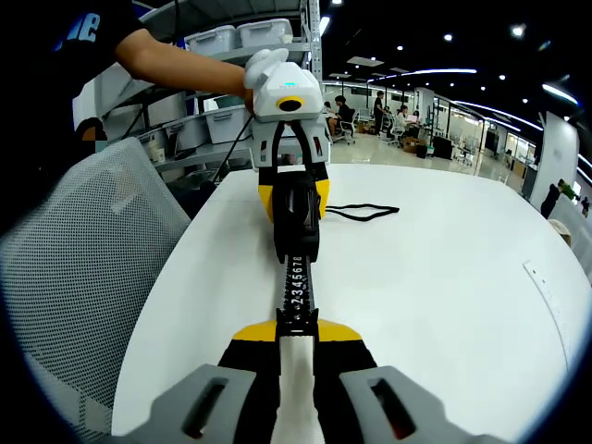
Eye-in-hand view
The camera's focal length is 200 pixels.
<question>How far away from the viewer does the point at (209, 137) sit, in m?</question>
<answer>1.196 m.</answer>
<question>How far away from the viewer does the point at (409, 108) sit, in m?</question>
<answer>4.296 m.</answer>
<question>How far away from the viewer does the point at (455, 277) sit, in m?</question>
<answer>0.178 m.</answer>
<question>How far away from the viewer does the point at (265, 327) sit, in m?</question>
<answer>0.092 m.</answer>
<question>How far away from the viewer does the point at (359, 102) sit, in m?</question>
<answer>4.646 m.</answer>
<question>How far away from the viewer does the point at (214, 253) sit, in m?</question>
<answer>0.234 m.</answer>
